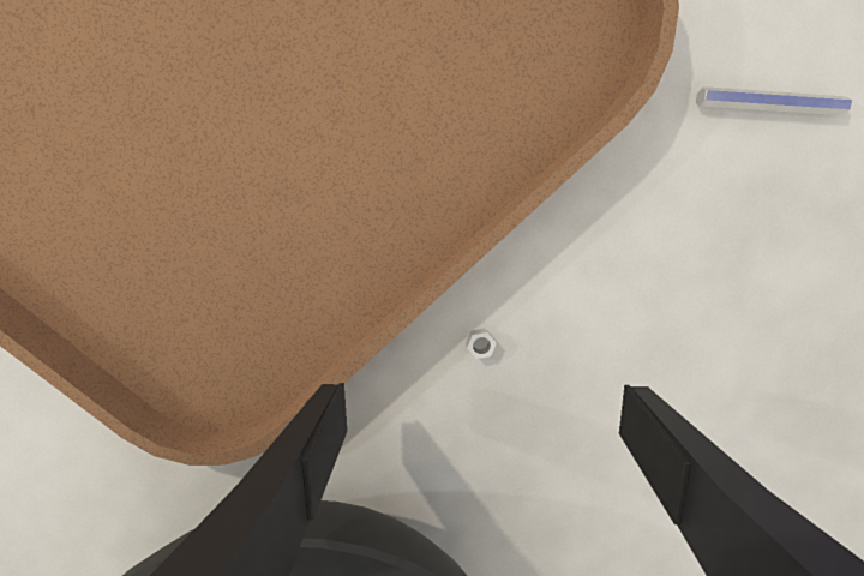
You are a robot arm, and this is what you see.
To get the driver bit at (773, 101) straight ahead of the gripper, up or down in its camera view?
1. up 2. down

1.

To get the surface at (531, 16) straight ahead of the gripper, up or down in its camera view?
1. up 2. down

1.

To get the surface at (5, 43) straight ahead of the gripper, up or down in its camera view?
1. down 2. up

2.

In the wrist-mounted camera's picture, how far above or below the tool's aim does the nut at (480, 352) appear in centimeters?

0.6cm up

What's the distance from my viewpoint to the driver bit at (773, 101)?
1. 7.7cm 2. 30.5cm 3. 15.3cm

3.

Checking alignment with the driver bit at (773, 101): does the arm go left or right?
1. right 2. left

1.

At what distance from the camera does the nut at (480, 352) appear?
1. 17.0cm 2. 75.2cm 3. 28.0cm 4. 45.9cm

1.

